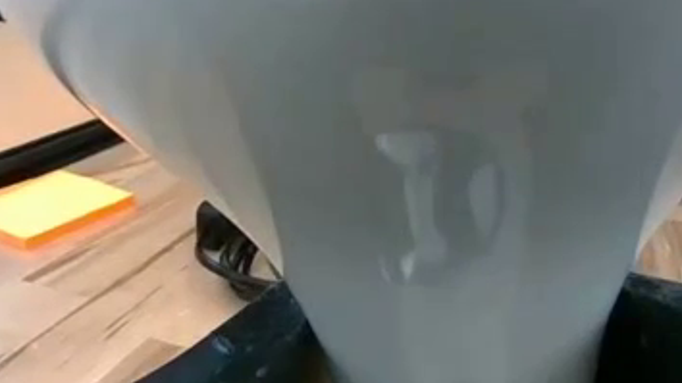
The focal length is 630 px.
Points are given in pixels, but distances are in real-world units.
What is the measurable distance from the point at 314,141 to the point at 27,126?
56.8cm

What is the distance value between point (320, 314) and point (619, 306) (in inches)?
1.54

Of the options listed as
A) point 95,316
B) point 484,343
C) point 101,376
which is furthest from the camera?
point 95,316

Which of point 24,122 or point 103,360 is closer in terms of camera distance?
point 103,360

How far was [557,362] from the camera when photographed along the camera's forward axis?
0.079 metres

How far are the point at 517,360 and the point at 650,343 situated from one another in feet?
0.052

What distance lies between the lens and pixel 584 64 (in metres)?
0.055

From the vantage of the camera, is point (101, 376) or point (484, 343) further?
point (101, 376)

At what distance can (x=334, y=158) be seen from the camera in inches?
2.48

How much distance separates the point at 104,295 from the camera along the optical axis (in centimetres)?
30.6

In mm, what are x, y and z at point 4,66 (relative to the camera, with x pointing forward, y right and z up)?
(780, -414, 155)

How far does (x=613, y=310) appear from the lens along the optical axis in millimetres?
81

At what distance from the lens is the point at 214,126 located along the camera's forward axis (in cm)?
6.5

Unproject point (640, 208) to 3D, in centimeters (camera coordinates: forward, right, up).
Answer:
(6.9, 3.4, -0.2)

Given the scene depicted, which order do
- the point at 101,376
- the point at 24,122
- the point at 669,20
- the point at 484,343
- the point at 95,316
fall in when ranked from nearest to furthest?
the point at 669,20, the point at 484,343, the point at 101,376, the point at 95,316, the point at 24,122

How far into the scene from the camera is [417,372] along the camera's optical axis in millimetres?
78

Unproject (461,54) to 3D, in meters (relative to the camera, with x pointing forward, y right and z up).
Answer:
(0.055, 0.011, 0.012)

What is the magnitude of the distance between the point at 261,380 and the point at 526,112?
37 mm

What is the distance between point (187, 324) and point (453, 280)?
23.6cm

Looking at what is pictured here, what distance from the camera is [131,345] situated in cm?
27.0

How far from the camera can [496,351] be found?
0.247 feet

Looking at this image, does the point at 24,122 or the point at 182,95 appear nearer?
the point at 182,95

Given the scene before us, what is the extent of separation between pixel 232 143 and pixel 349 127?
13mm
